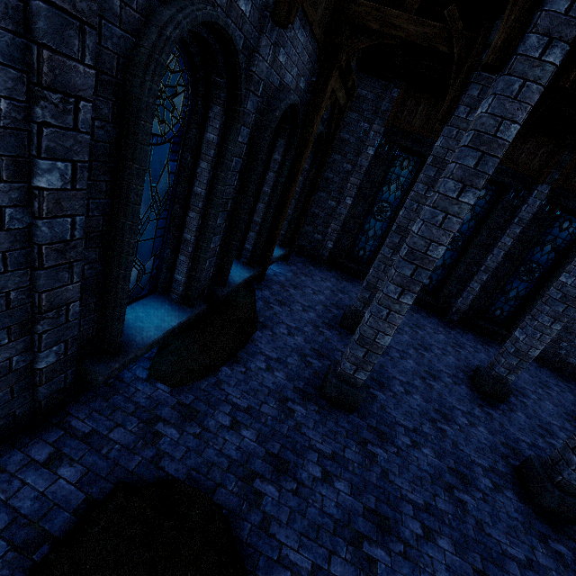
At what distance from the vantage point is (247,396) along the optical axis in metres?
4.87

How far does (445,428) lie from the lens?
235 inches

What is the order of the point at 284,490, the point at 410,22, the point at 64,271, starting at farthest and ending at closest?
the point at 410,22 → the point at 284,490 → the point at 64,271

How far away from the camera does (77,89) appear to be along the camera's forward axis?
2.22 m

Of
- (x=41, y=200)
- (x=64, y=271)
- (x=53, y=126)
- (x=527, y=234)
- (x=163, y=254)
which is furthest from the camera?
(x=527, y=234)

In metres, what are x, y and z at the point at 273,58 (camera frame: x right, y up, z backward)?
(-0.24, 3.79, -4.75)

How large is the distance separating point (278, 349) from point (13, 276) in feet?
15.2

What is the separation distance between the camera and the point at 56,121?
218cm

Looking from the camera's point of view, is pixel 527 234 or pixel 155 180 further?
pixel 527 234

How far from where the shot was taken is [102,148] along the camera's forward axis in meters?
2.69

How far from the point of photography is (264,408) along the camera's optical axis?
478 centimetres

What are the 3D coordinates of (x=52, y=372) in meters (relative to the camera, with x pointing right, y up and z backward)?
(-2.64, -0.94, -3.23)

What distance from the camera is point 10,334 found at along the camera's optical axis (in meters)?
2.65

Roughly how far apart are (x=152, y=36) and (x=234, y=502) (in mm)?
4857

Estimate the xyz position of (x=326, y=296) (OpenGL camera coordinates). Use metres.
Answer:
(1.31, -0.29, -9.87)

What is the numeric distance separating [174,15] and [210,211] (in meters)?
2.42

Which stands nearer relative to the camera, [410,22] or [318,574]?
[318,574]

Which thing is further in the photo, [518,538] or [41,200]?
[518,538]

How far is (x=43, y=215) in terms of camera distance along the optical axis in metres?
2.40

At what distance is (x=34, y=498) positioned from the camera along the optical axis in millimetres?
2834

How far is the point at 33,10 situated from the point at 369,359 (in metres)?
5.32

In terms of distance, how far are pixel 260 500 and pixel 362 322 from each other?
9.87ft

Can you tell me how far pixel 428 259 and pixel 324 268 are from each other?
8.31 m
